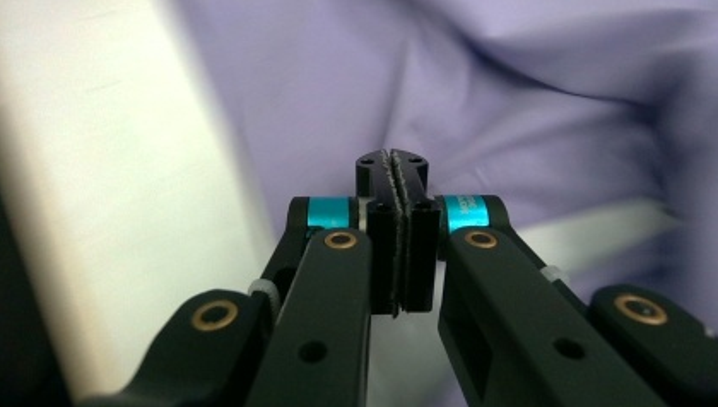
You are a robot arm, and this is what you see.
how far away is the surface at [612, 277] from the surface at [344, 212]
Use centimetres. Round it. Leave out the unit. 14
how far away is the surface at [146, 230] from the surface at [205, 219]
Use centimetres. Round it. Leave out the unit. 3
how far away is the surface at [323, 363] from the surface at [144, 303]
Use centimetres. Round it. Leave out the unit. 15
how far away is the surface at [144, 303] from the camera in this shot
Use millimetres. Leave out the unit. 160
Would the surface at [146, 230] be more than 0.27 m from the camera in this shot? no
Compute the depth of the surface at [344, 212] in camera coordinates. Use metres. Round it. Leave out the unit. 0.09
